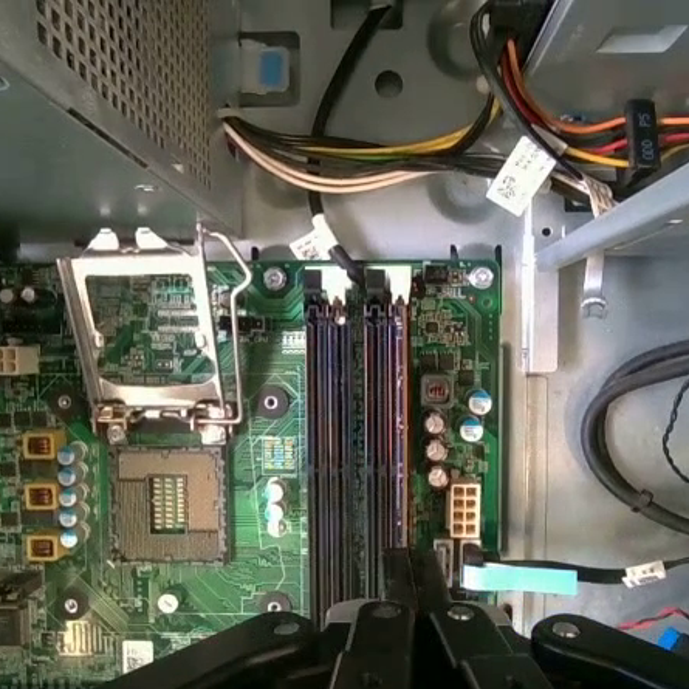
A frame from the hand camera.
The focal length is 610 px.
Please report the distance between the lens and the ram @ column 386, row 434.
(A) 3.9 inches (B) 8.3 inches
(B)
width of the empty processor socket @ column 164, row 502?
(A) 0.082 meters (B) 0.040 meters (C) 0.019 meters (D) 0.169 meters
(B)
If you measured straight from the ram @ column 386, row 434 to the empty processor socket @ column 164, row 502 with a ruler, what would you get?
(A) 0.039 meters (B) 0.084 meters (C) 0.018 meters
(B)
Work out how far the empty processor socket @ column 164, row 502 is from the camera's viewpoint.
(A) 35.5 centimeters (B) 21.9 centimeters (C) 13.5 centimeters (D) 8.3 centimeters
(B)
